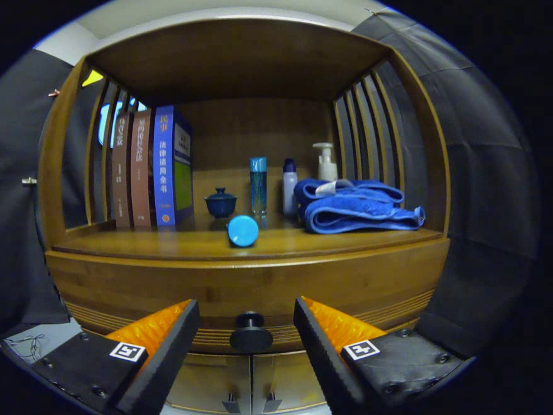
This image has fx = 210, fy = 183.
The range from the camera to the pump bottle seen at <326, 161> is 45.8 cm.
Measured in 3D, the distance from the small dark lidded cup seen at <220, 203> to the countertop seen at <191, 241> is 18.1 cm.
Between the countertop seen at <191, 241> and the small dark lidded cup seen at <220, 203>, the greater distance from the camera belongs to the small dark lidded cup.
